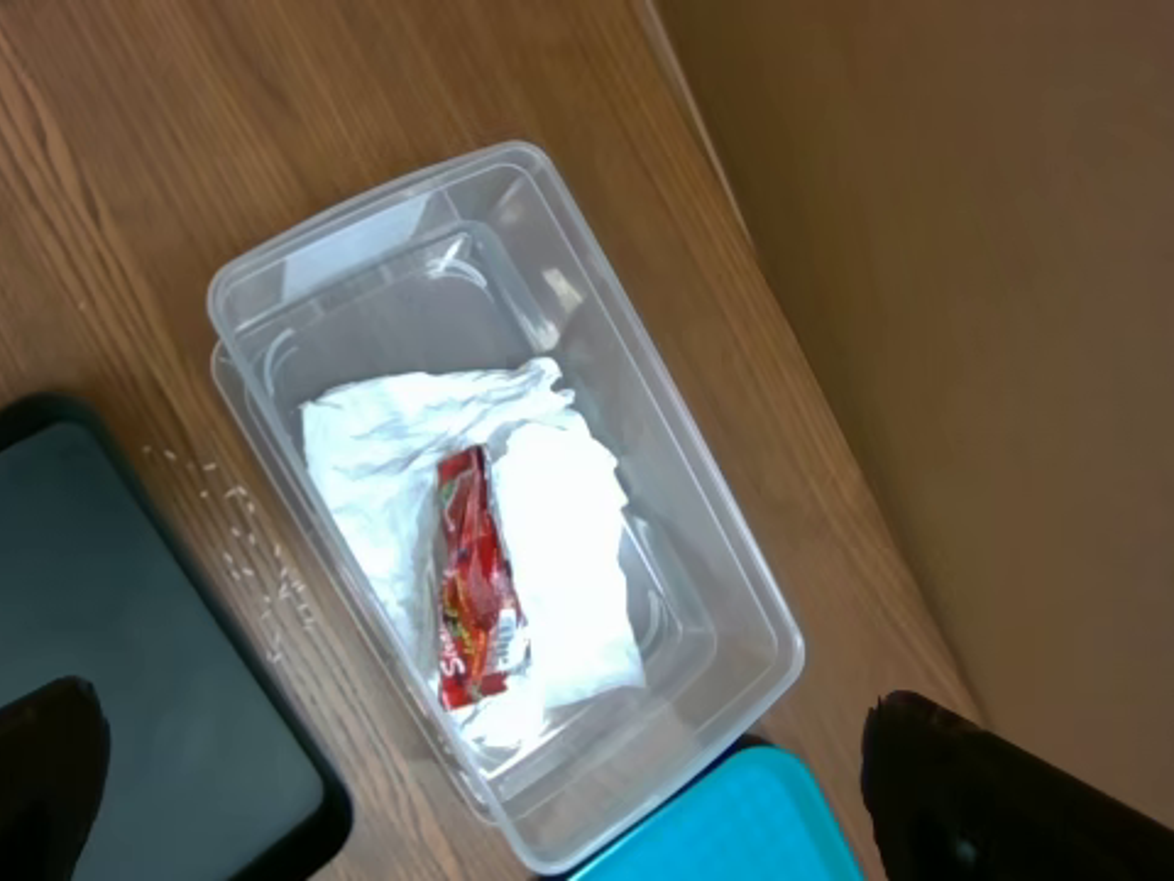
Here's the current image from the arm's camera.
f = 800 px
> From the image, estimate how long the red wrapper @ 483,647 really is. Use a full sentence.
The maximum extent of the red wrapper @ 483,647 is roughly 13.0 centimetres.
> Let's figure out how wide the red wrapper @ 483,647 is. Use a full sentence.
The red wrapper @ 483,647 has a width of 3.7 centimetres.
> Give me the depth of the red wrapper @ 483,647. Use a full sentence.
The z-distance from the camera to the red wrapper @ 483,647 is 41.0 centimetres.
